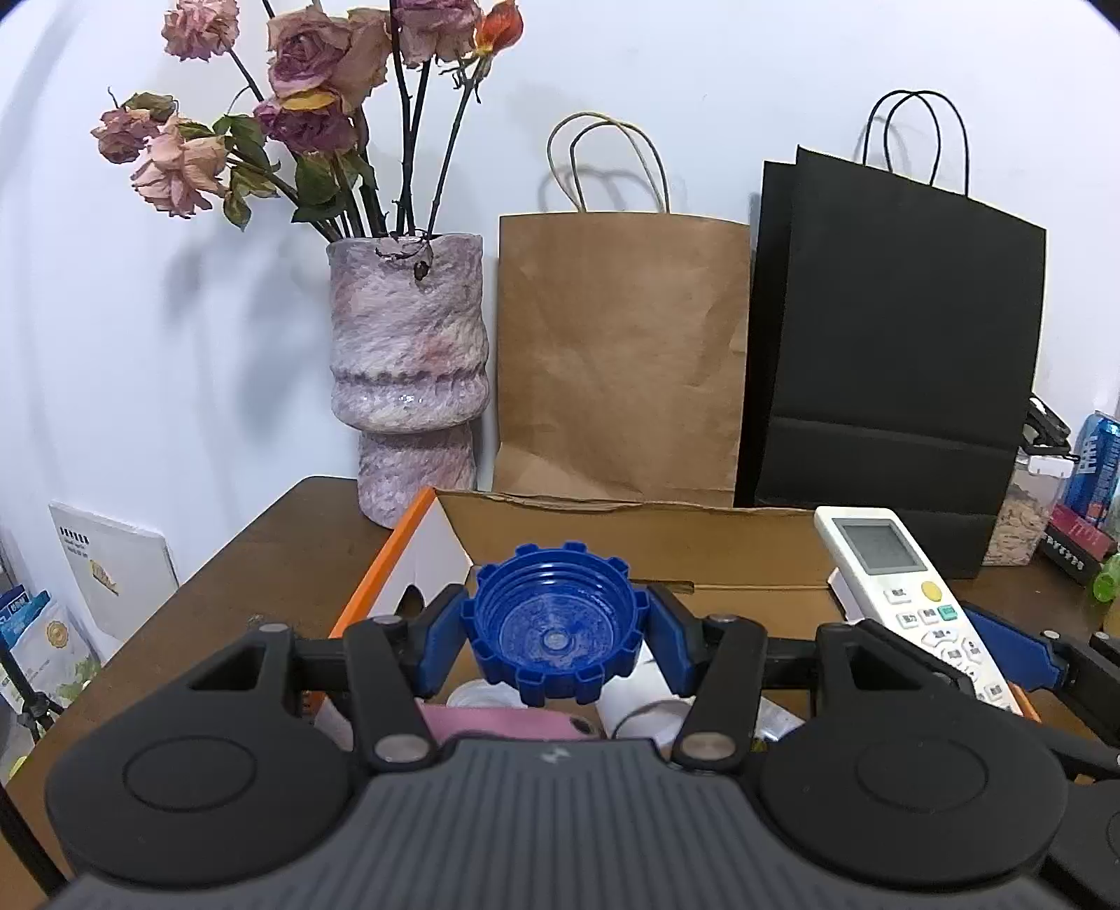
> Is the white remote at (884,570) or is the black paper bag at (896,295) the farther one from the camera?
The black paper bag is deeper.
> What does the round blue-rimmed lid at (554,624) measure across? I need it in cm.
Roughly 4.8cm.
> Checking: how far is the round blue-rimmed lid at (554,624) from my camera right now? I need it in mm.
I'd say 145mm.
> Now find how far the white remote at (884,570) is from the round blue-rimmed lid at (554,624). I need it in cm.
Roughly 11.9cm.
